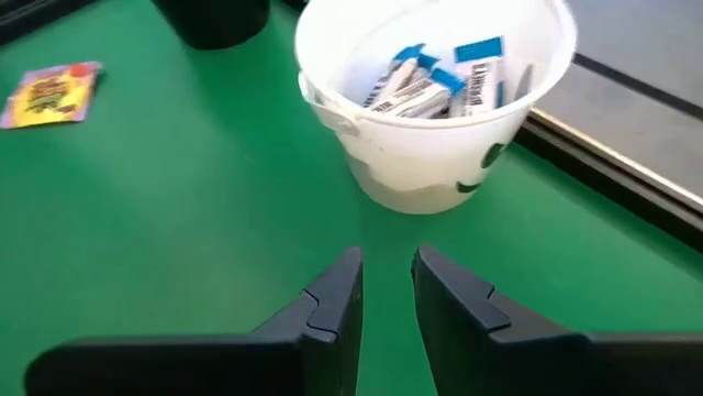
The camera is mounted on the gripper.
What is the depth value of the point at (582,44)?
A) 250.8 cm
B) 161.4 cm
B
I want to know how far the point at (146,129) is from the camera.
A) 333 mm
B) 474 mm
A
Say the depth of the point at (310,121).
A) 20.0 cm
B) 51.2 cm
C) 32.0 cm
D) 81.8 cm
C
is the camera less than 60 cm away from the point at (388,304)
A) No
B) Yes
B
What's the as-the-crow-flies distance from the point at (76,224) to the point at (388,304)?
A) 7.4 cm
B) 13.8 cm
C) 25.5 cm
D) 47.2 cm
C
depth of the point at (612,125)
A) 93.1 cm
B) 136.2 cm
B
